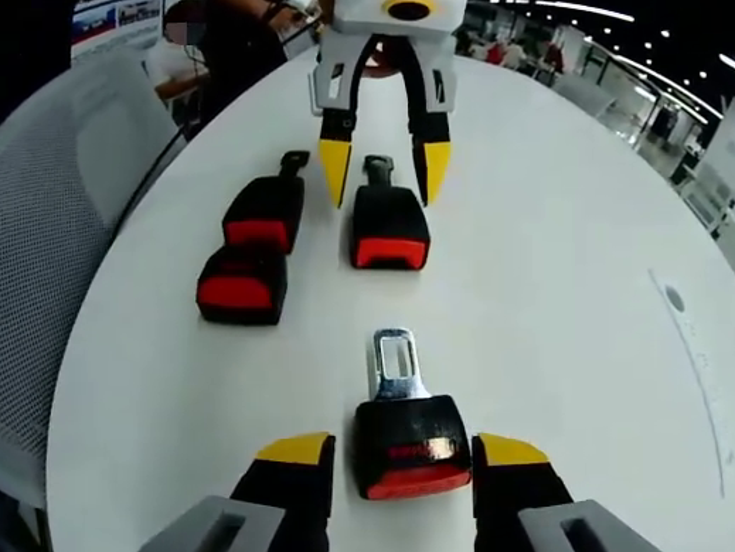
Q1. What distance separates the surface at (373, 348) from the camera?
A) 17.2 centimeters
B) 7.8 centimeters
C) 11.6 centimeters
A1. A)

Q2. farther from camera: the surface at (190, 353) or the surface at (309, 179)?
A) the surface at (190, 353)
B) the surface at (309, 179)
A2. B)

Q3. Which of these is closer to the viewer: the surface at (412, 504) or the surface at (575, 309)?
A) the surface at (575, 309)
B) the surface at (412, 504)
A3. B)

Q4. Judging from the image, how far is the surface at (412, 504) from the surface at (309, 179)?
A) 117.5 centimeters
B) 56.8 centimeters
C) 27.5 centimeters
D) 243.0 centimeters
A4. C)

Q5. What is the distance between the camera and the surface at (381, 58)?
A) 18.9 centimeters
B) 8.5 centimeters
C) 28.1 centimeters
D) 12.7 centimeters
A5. A)

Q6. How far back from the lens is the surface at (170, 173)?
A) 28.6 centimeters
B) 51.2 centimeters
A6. A)

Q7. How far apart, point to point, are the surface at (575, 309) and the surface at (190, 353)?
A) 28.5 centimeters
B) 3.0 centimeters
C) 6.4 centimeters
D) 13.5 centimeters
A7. A)

